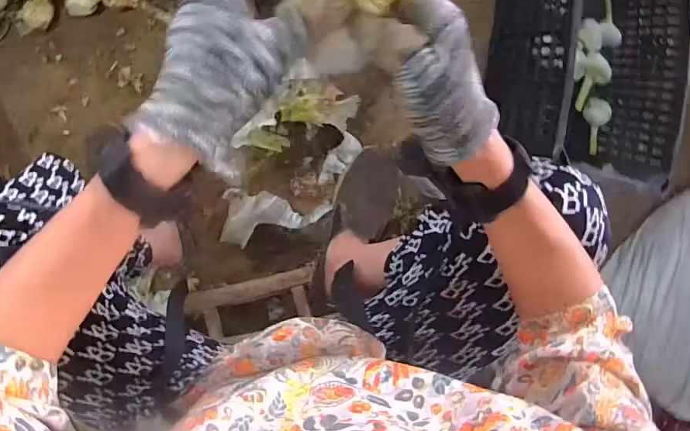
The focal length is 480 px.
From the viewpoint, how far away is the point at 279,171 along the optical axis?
0.72 metres

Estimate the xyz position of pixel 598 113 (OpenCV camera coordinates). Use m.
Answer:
(0.489, -0.158, 0.794)

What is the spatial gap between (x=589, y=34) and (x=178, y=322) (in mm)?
816

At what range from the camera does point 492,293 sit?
0.44 m

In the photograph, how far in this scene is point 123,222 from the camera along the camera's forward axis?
0.814ft

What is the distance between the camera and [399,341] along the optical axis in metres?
0.51

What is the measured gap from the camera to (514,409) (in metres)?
0.27

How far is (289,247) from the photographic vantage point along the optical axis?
0.78 meters

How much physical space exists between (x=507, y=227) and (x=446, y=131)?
4.15 inches

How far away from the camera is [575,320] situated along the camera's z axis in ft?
1.11

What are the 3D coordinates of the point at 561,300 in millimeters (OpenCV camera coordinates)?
(170, 70, 339)

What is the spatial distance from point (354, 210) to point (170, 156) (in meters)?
0.50

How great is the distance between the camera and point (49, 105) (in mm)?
624

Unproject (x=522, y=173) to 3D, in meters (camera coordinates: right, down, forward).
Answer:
(0.117, -0.022, 0.298)

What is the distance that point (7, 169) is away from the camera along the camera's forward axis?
637 mm
